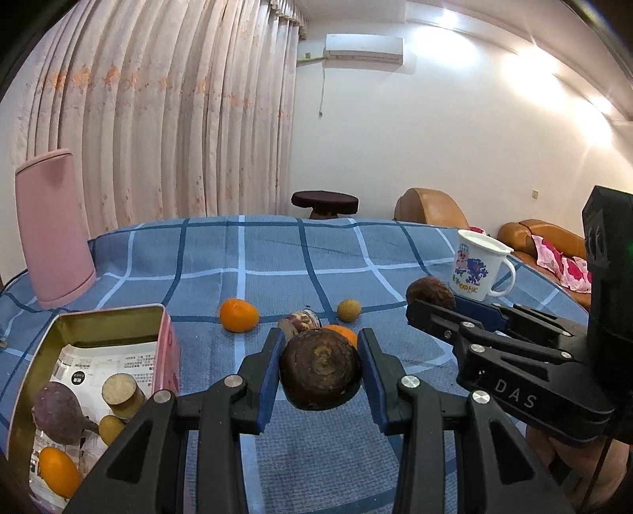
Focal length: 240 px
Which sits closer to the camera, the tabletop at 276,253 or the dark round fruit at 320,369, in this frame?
Going with the dark round fruit.
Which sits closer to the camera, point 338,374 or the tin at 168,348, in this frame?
Going with point 338,374.
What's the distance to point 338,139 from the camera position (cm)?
Close to 228.9cm.
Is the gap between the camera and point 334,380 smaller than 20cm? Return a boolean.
True
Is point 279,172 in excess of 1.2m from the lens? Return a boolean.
True
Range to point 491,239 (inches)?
13.9in from the camera.
